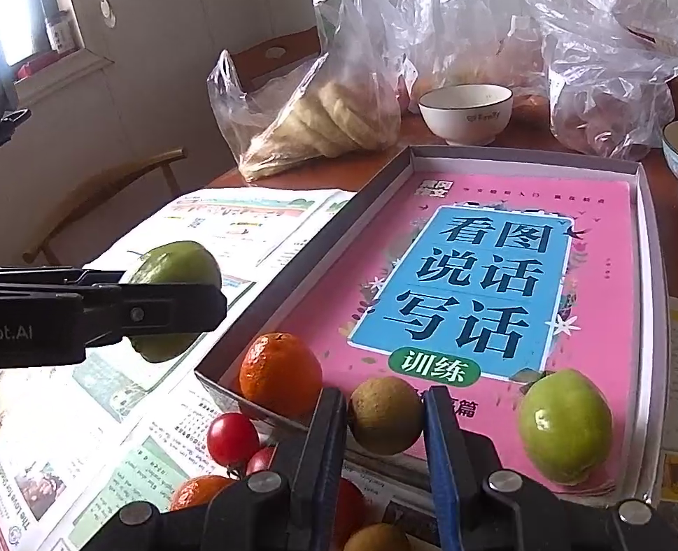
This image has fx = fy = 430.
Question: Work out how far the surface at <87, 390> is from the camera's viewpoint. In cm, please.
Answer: 29.1 cm.

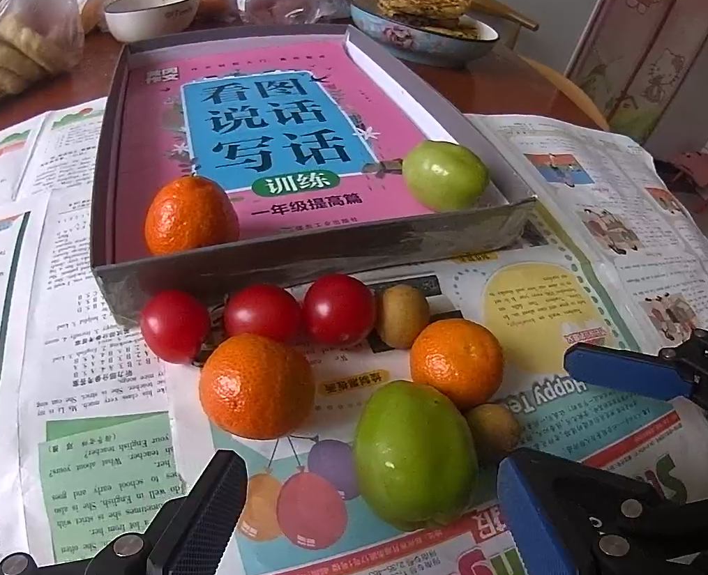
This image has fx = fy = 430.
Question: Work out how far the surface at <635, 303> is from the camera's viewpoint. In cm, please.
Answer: 24.9 cm.

